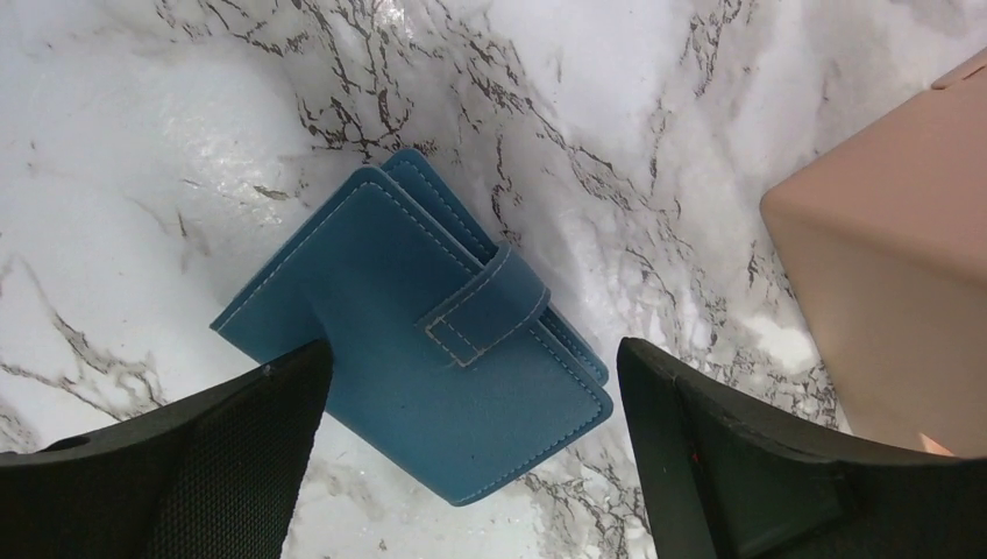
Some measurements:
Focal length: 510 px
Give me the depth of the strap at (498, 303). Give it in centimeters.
14.1 centimeters
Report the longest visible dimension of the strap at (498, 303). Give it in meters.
0.034 meters
